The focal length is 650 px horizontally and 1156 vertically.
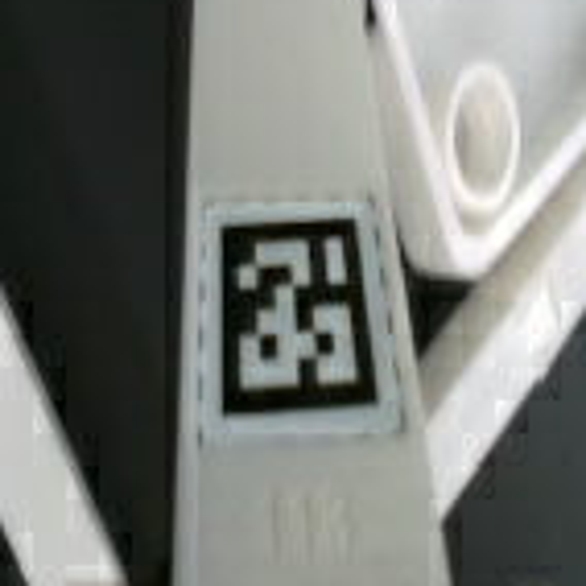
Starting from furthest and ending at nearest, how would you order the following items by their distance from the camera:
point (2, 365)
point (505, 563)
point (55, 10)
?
point (505, 563), point (55, 10), point (2, 365)

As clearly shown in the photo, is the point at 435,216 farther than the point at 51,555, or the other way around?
the point at 435,216

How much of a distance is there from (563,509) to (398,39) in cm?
14.7

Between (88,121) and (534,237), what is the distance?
178 mm

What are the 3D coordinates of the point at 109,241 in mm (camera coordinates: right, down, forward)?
(-63, -10, 222)

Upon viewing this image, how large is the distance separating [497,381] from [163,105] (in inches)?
5.38

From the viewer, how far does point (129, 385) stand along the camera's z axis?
22.6 centimetres

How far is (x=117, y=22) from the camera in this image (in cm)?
22.3

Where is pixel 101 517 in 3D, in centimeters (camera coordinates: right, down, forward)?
(-6.6, 4.4, 22.2)

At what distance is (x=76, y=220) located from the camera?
21.8 centimetres

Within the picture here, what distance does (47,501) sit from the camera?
19.2cm

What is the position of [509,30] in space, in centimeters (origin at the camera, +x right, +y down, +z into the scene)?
(9.2, -6.2, 28.0)

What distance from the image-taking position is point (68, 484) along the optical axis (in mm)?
195

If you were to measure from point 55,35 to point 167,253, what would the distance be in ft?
0.181

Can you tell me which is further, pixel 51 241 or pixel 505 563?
pixel 505 563

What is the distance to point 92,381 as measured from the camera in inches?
8.71

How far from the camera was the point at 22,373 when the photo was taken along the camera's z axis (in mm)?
189

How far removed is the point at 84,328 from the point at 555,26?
20.9cm

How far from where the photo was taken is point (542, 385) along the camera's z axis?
0.291 m

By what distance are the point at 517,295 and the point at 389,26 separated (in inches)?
3.20

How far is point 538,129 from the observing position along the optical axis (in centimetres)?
28.6

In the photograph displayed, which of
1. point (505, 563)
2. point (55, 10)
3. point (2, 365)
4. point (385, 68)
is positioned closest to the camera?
point (2, 365)
